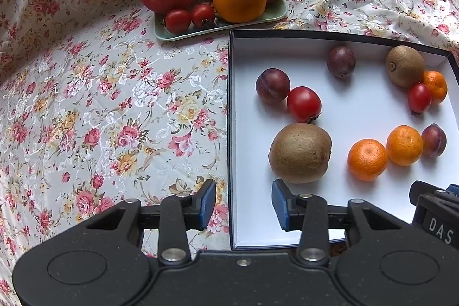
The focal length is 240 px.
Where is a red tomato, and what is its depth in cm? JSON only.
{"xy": [302, 102], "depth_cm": 22.2}
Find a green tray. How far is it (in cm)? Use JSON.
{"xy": [276, 11], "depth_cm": 30.2}
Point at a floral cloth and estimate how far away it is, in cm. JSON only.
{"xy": [102, 114], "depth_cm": 25.2}
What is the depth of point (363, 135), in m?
0.23
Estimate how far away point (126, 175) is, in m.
0.23
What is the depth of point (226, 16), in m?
0.27
